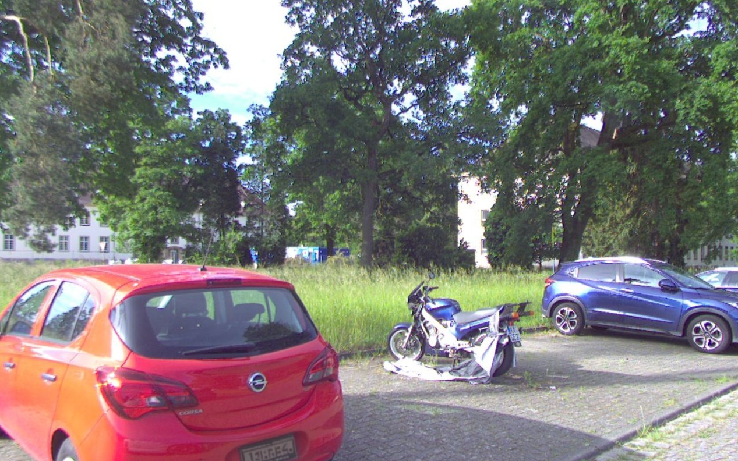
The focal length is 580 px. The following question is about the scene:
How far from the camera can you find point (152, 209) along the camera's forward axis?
1995 inches

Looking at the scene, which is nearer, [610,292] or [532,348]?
[532,348]

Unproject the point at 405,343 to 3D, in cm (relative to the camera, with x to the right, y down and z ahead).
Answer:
(53, 159, 840)

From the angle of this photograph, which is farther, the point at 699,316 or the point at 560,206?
the point at 560,206

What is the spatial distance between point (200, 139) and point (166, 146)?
3.30 meters

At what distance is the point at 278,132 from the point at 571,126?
21.0 metres

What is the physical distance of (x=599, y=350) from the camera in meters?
9.70

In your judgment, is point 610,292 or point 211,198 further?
point 211,198

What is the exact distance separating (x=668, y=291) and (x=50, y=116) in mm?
18440

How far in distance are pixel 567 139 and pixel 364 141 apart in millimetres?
16703

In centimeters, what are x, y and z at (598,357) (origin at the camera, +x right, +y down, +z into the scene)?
(361, 193, 905)

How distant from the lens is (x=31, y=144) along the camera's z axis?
1857cm

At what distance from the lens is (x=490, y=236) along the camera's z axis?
176 ft

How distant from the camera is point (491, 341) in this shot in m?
7.17

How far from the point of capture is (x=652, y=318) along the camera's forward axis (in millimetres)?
10696

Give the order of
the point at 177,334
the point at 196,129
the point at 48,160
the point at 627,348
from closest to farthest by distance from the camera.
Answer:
the point at 177,334
the point at 627,348
the point at 48,160
the point at 196,129

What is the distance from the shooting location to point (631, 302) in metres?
11.0

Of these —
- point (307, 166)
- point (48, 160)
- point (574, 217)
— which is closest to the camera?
point (48, 160)

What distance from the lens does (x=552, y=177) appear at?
1227 inches

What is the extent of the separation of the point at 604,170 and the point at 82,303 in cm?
2828

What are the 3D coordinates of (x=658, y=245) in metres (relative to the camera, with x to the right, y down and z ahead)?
(23.35, 1.15, 46.77)

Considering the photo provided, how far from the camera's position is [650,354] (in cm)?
947

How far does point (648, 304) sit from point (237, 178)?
45408 millimetres
